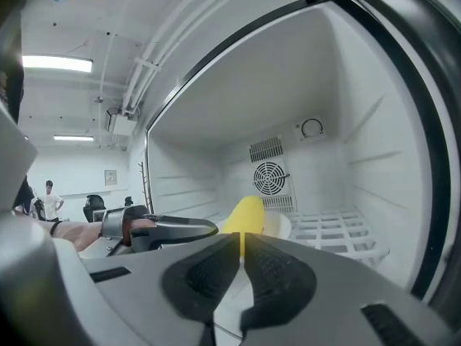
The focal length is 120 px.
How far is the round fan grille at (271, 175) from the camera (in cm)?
29.5
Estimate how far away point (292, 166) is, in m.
0.27
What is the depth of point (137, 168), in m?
2.32
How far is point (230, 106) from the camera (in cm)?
21.3
